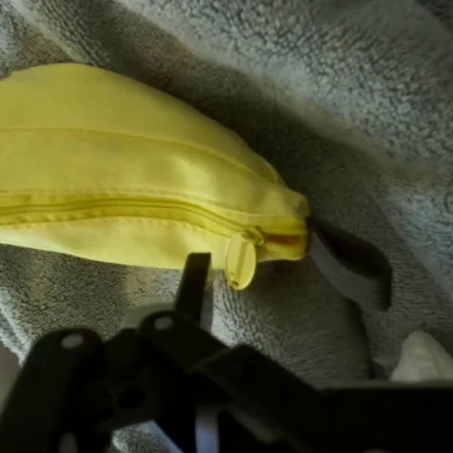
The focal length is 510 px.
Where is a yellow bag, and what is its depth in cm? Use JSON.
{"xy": [62, 162], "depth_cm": 18.9}
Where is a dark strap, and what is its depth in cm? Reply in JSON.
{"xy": [351, 262], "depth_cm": 15.7}
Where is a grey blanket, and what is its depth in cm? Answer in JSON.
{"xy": [388, 64], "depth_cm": 15.1}
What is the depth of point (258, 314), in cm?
21.0
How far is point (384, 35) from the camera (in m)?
0.151
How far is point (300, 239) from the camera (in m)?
0.175
